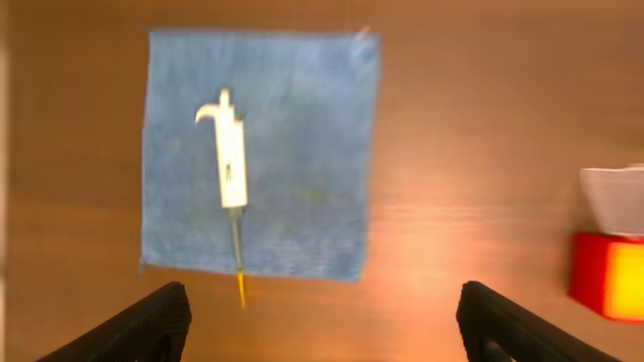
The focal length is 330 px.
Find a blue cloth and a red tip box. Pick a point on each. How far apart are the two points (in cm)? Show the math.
Blue cloth: pixel (301, 151), depth: about 40.5 cm
Red tip box: pixel (609, 274), depth: about 33.9 cm
Offset across the image: about 35.2 cm
Depth offset = 40.5 - 33.9 = 6.6 cm
Straight-line distance = sqrt(offset across the image^2 + depth offset^2) = sqrt(35.2^2 + 6.6^2) = 35.8 cm
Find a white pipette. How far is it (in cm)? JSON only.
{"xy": [230, 160], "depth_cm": 41.1}
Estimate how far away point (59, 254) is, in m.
0.431
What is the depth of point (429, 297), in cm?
40.7
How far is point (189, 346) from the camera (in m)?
0.427
